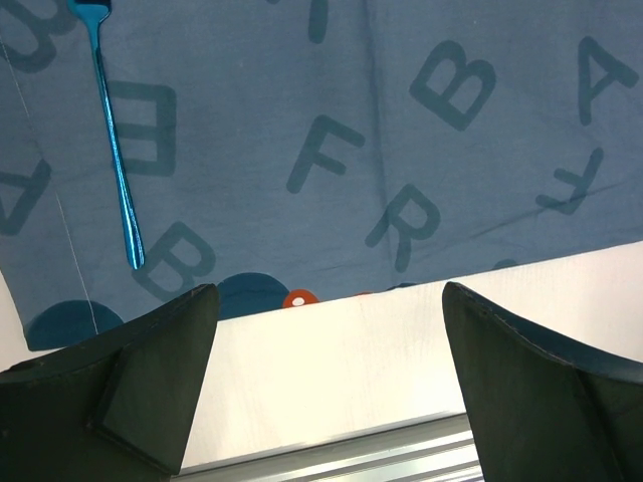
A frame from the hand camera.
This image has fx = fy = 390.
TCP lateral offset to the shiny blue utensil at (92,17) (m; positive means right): -0.141
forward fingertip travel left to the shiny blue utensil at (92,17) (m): 0.167
